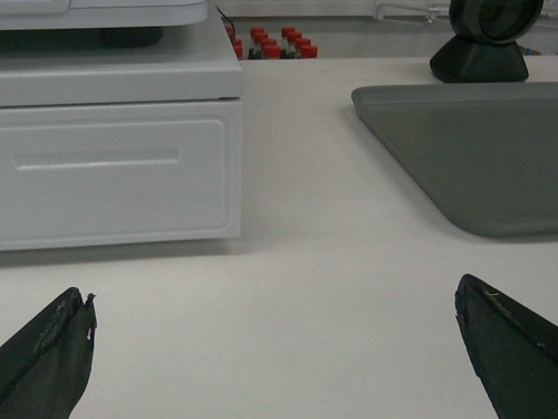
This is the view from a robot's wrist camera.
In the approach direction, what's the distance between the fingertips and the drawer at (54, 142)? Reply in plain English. 12.4 cm forward.
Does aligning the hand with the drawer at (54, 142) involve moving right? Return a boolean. false
